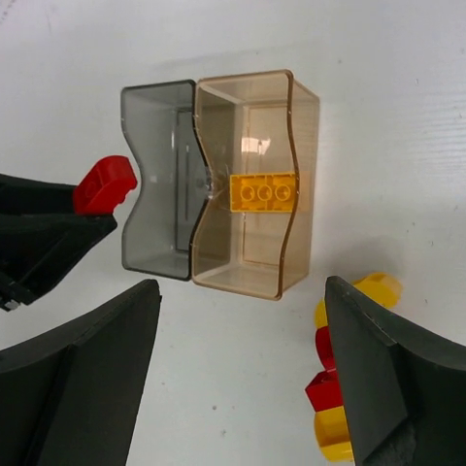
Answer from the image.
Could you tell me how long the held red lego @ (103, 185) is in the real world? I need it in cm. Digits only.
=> 5.5
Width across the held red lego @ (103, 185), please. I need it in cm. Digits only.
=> 3.4
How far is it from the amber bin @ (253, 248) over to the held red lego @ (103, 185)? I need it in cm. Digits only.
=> 14.1
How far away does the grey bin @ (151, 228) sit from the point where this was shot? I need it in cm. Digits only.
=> 37.3
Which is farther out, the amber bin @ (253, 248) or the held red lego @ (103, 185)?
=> amber bin
